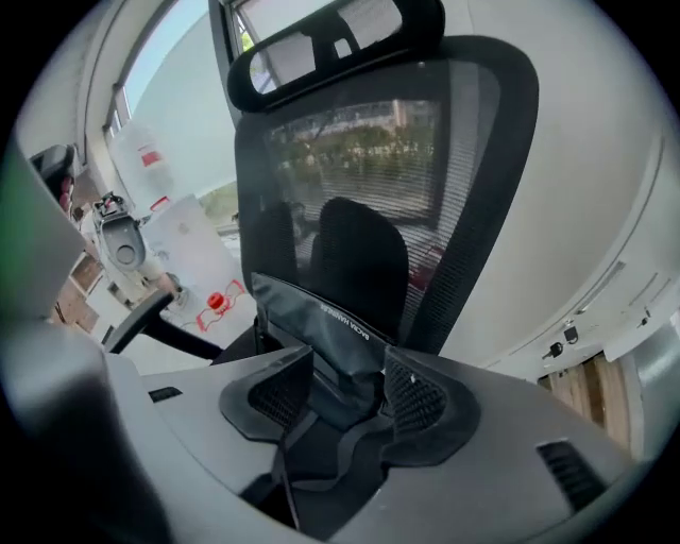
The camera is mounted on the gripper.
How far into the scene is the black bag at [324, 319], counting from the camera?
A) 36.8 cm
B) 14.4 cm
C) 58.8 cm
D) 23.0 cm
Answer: D
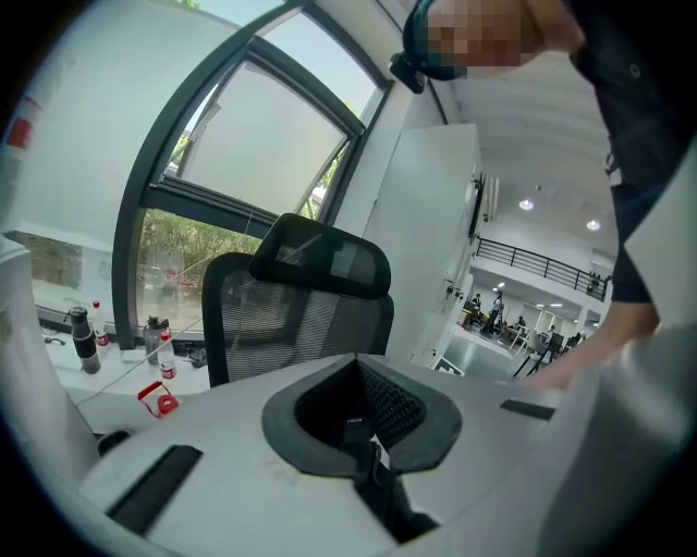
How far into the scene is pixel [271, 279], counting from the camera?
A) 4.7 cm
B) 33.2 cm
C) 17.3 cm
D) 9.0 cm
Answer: B
